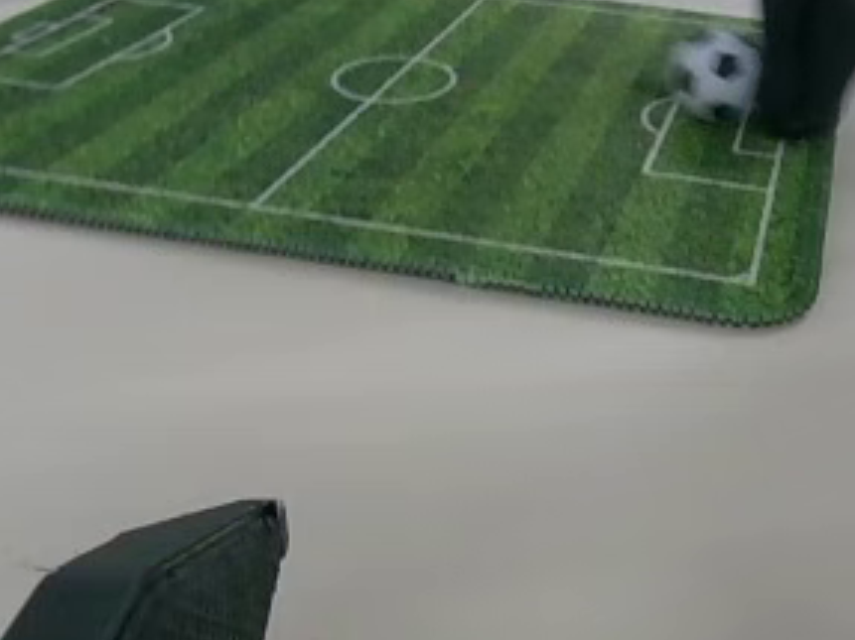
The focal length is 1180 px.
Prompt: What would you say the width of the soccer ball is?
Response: 2.3 cm

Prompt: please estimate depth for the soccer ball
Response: 29.5 cm

